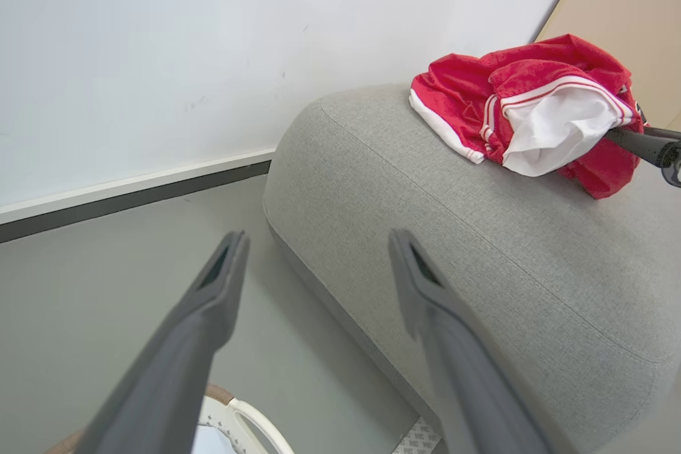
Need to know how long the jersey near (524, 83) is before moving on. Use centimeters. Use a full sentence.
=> Taking its longest dimension, the jersey near (524, 83) measures about 26.9cm.
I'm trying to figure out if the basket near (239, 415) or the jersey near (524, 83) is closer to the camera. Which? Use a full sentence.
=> In the comparison between the basket near (239, 415) and the jersey near (524, 83), the closer to the camera is the basket.
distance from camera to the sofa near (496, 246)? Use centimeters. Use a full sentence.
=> From the look of it, the sofa near (496, 246) is 36.3cm from the camera.
